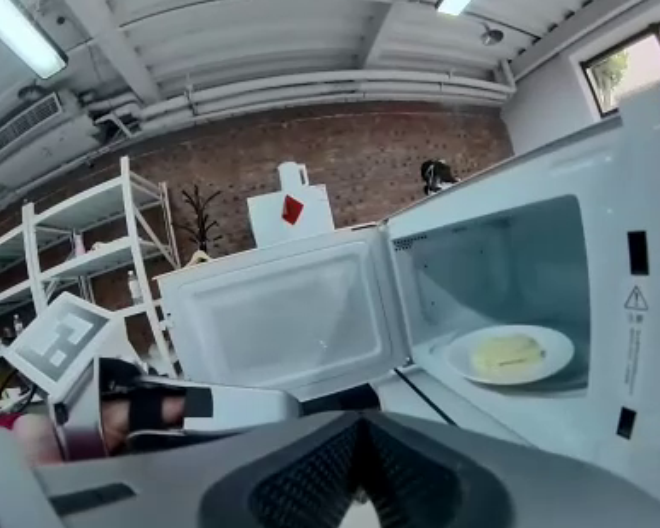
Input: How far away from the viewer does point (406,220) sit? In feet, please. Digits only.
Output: 1
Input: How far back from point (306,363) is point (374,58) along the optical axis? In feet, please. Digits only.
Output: 5
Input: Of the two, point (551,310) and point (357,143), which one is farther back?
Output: point (357,143)
